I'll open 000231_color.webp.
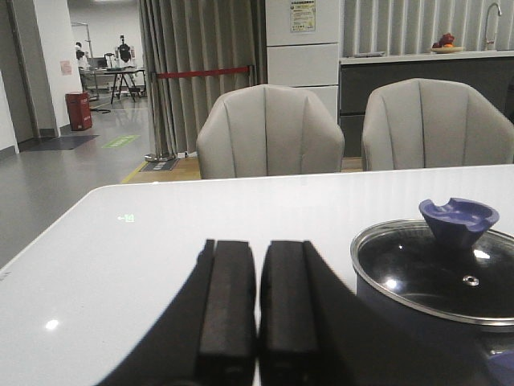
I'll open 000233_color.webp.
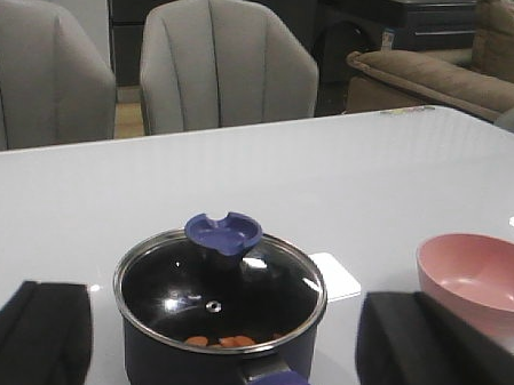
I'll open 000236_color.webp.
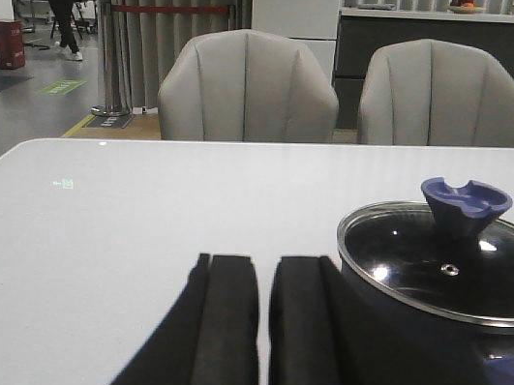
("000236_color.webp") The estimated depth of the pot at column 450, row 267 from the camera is 0.321 m.
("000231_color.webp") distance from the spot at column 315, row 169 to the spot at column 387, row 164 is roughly 0.232 m
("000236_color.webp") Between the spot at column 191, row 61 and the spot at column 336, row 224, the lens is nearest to the spot at column 336, row 224.
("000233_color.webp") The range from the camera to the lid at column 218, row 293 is 0.434 m.
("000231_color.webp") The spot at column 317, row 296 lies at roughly 0.083 m from the camera.
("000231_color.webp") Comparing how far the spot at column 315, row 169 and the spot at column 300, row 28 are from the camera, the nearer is the spot at column 315, row 169.
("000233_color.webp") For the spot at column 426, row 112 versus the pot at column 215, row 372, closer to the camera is the pot at column 215, row 372.
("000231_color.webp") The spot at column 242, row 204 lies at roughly 0.750 m from the camera.
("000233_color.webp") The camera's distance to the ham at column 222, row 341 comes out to 0.399 m.
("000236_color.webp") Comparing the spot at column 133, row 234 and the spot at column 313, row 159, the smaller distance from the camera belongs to the spot at column 133, row 234.
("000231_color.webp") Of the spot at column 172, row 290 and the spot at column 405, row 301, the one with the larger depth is the spot at column 172, row 290.
